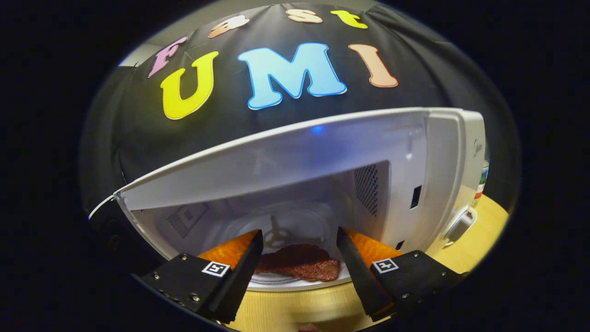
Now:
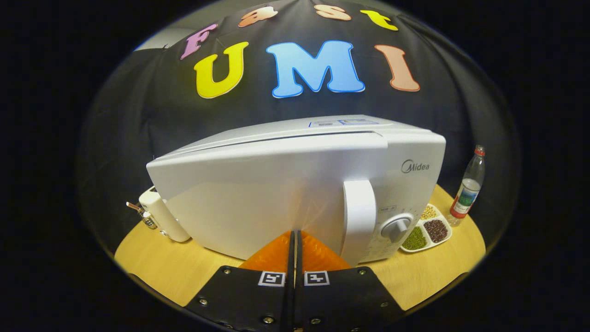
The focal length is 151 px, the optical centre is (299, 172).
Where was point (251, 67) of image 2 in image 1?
[221, 78]
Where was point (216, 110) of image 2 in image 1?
[187, 131]
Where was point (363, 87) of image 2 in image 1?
[345, 88]
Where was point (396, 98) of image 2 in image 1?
[378, 96]
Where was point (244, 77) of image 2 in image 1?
[215, 90]
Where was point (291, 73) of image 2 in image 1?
[267, 80]
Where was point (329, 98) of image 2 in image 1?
[311, 104]
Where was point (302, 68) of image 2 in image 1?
[278, 74]
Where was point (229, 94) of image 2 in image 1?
[199, 112]
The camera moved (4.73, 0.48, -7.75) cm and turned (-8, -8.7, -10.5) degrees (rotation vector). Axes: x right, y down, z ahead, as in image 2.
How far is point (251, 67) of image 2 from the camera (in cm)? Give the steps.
Same point in image 1: (221, 78)
Lens distortion: too large to triangulate
Depth: about 42.4 cm
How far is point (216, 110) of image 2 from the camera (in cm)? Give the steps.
Same point in image 1: (187, 131)
Lens distortion: too large to triangulate
Depth: about 51.1 cm
